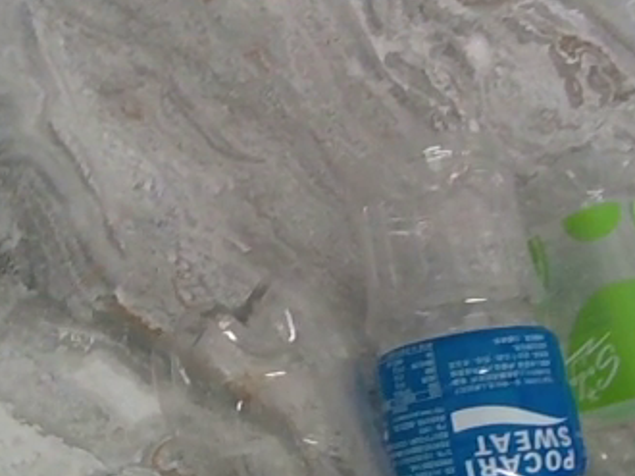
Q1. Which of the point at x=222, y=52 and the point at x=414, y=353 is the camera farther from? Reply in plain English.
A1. Looks like the point at x=222, y=52.

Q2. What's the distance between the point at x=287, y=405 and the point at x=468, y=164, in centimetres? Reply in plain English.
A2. Estimated: 14.1 centimetres.

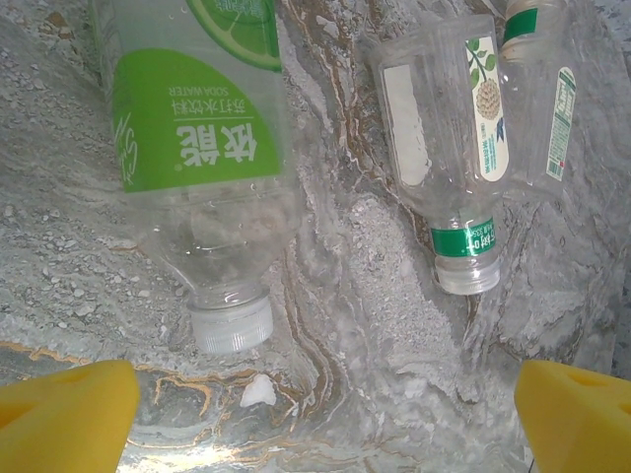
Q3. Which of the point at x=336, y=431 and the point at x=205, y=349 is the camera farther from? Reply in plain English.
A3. Looks like the point at x=336, y=431.

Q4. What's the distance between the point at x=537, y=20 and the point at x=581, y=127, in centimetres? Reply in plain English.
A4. Estimated: 20.8 centimetres.

